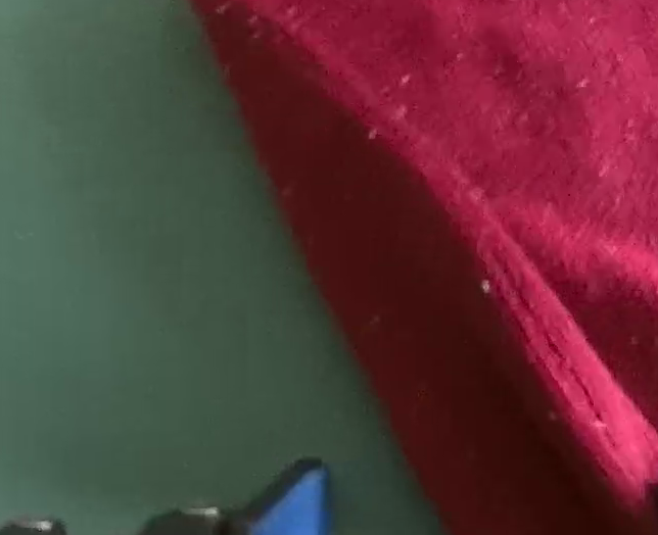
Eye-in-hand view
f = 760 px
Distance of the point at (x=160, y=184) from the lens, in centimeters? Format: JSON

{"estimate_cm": 21.5}

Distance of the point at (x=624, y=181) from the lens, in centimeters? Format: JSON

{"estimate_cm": 19.0}

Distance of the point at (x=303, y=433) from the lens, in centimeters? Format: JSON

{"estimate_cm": 17.2}

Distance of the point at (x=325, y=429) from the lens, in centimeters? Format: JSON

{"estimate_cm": 17.1}

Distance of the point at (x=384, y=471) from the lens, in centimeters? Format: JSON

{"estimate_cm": 16.1}

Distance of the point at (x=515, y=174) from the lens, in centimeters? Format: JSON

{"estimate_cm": 19.4}

